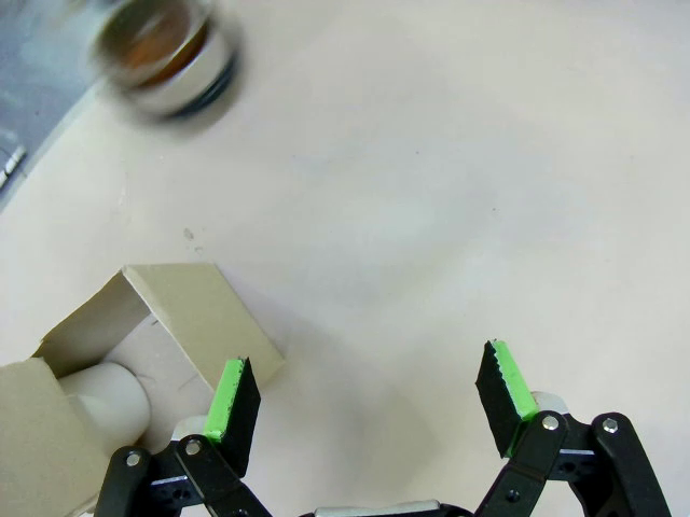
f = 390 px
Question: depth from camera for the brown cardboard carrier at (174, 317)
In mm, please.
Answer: 168 mm.

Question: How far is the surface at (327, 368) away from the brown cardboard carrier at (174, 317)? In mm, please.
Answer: 107 mm.

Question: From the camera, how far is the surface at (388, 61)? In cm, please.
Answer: 24.4 cm.

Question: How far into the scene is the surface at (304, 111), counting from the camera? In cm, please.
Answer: 25.1 cm.

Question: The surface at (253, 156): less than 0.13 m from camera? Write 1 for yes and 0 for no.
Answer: 0

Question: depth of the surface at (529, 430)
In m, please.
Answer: 0.086 m.

